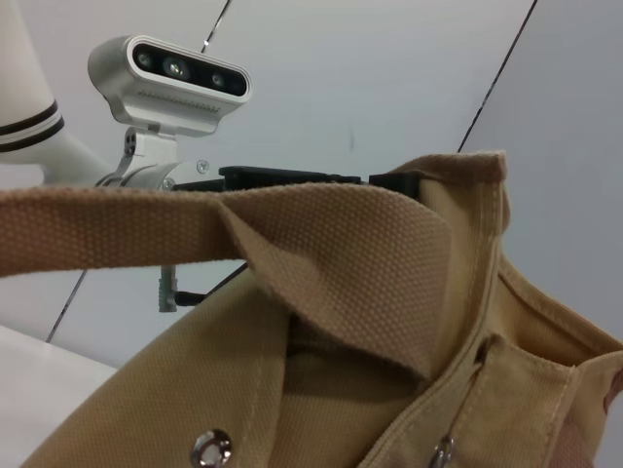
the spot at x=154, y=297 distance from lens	78.6 centimetres.
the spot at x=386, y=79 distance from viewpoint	83.9 centimetres.
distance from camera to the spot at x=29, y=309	72.1 centimetres.
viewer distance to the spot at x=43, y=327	73.0 centimetres.
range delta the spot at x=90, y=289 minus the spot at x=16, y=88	37.6 centimetres.
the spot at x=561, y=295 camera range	69.1 centimetres.
